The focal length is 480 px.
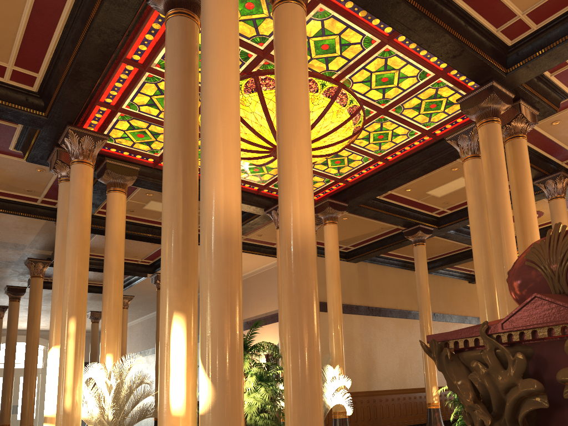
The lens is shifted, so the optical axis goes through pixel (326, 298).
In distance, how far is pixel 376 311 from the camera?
1772 centimetres

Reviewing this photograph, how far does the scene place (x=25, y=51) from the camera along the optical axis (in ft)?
21.8

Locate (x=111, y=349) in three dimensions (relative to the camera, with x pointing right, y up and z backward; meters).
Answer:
(-3.75, -0.90, -8.61)

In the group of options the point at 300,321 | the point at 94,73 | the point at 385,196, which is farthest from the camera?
the point at 385,196

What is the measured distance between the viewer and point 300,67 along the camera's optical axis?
4.88 metres

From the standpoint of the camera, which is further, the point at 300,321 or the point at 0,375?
the point at 0,375

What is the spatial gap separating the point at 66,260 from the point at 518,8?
752cm

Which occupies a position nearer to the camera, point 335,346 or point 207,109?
point 207,109

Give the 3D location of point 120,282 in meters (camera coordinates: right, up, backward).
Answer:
(-3.74, 0.30, -8.92)

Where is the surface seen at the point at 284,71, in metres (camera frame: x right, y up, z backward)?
(-0.41, 2.29, -4.85)

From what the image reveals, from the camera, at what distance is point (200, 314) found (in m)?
3.91

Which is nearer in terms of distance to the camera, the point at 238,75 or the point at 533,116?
the point at 238,75

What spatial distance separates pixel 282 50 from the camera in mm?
4900

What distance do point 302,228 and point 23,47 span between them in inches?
206

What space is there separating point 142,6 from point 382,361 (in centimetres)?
1381

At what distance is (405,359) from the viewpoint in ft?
60.2

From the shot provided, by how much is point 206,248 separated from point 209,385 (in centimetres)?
111

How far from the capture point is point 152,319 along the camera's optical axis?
88.7 feet

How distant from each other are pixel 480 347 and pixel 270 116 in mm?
7604

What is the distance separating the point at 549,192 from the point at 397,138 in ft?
13.3

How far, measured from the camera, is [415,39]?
21.1 feet

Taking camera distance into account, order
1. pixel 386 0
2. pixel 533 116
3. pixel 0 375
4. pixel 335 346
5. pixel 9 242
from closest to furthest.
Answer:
pixel 386 0, pixel 533 116, pixel 335 346, pixel 9 242, pixel 0 375

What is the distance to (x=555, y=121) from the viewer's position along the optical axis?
30.3 ft
